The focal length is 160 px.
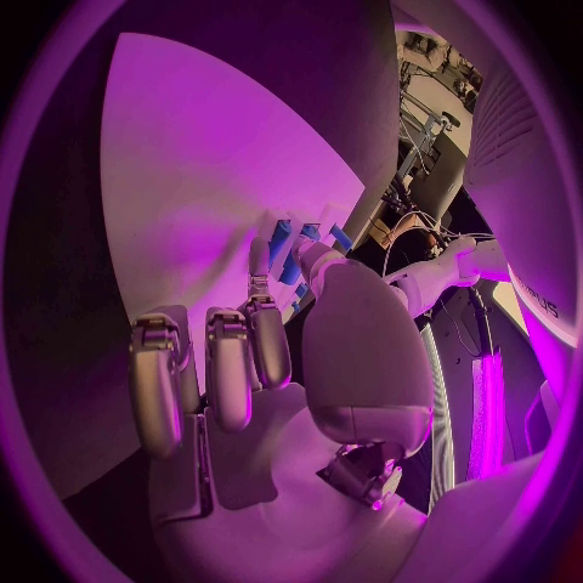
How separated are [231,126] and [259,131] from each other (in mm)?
19

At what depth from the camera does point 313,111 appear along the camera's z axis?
0.092m

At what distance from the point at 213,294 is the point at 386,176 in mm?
554

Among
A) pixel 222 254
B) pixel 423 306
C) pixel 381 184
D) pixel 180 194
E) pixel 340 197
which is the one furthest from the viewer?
pixel 381 184

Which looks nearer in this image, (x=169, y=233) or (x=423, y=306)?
(x=169, y=233)

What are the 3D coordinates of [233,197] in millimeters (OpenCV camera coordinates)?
(-34, -47, 93)

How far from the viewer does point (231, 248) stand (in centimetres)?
12.1

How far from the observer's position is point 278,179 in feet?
0.372

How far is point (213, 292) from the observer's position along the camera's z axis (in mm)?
134

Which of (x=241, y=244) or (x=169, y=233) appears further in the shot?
(x=241, y=244)

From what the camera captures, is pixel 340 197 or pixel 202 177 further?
pixel 340 197

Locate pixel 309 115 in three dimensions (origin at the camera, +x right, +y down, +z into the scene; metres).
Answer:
(0.015, -0.103, 0.093)

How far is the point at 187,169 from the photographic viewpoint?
6.1cm

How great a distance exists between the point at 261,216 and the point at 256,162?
0.132 feet

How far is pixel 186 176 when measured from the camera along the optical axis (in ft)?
0.205

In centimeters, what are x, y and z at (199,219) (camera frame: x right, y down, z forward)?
(-5.1, -3.4, 8.4)

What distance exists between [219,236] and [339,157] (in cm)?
14.8

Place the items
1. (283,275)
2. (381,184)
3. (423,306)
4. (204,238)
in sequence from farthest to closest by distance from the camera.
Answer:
(381,184), (423,306), (283,275), (204,238)

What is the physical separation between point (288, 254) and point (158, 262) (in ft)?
0.387

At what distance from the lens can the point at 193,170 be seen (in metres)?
0.064

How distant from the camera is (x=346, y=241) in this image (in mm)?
251

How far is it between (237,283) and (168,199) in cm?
10.1

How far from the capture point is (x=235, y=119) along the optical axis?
0.062 m
